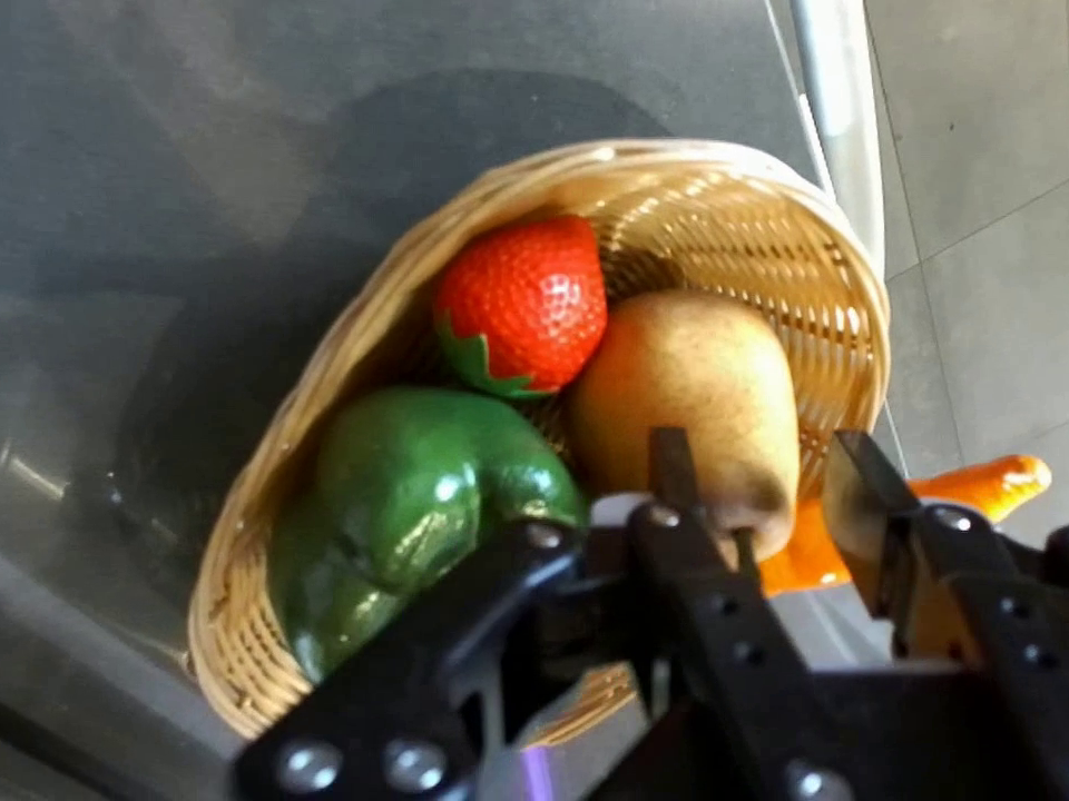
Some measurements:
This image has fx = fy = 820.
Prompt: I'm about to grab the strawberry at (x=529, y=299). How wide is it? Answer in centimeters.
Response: 4.2 cm

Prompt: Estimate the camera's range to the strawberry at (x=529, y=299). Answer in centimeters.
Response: 19.0 cm

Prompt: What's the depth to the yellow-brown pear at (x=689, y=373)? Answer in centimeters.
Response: 19.6 cm

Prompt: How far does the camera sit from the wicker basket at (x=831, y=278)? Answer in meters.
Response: 0.205 m

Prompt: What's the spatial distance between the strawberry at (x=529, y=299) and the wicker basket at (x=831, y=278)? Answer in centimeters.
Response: 7.6 cm

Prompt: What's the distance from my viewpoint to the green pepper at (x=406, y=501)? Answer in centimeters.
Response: 17.5 cm

